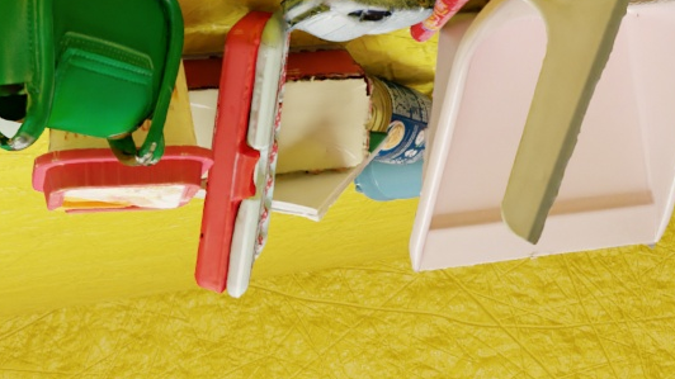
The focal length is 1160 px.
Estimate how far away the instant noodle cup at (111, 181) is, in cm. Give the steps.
Edges: (33, 188), (192, 111)
True size ≈ 11.9 cm
Apparent size = sqrt((192 - 33)^2 + (188 - 111)^2) = 177 px
Distance from the camera = focal length * true size / apparent size = 1160 * 11.9 / 177 = 78.0 cm
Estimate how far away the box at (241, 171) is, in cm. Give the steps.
Edges: (261, 12), (225, 292)
True size ≈ 20.1 cm
Apparent size = sqrt((261 - 225)^2 + (292 - 12)^2) = 282 px
Distance from the camera = focal length * true size / apparent size = 1160 * 20.1 / 282 = 82.7 cm
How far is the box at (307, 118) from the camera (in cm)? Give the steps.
Edges: (191, 120), (372, 107)
True size ≈ 14.0 cm
Apparent size = sqrt((372 - 191)^2 + (120 - 107)^2) = 181 px
Distance from the camera = focal length * true size / apparent size = 1160 * 14.0 / 181 = 89.7 cm
